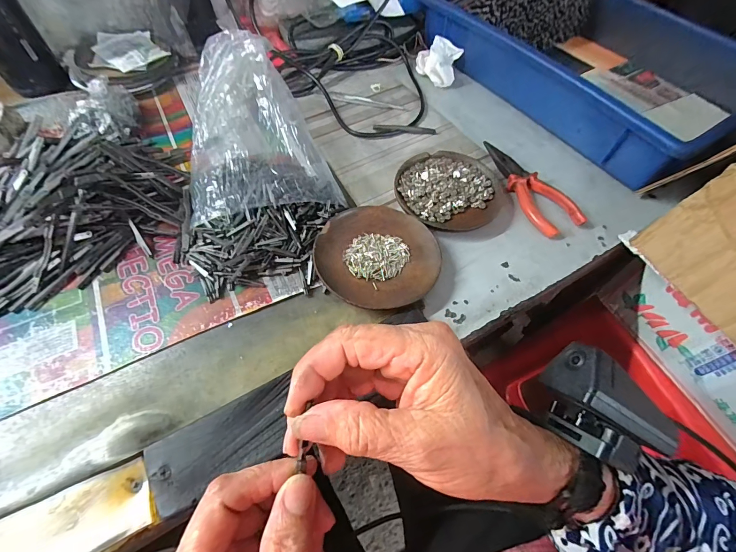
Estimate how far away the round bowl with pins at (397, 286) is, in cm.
33.8
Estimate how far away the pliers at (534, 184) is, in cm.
40.3
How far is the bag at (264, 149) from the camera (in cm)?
36.0
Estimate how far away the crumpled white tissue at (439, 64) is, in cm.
50.9
